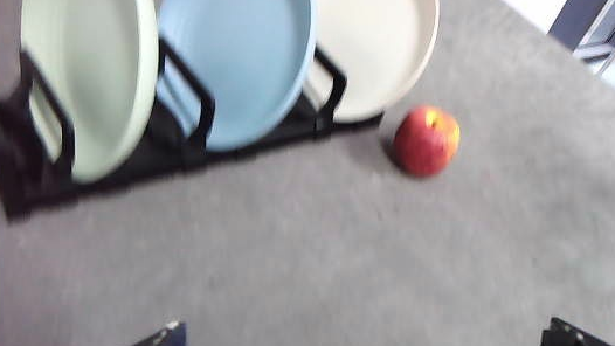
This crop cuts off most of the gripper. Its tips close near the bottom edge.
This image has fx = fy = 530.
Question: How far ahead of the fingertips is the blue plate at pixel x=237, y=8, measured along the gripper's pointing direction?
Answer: 41.7cm.

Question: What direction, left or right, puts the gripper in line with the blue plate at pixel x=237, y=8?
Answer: Left.

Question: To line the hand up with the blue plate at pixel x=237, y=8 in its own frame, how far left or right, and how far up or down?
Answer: Left 11.9cm / up 9.2cm.

